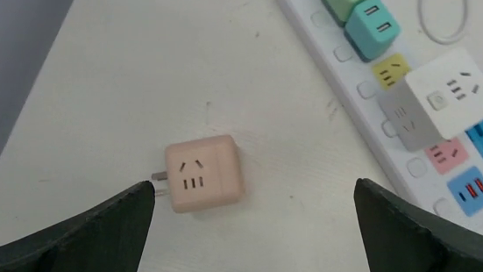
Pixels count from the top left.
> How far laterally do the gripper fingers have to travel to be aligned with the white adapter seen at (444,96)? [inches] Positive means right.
5.4
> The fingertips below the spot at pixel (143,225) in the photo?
no
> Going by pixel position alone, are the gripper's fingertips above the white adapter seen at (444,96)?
no
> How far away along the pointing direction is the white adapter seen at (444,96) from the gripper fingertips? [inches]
4.2
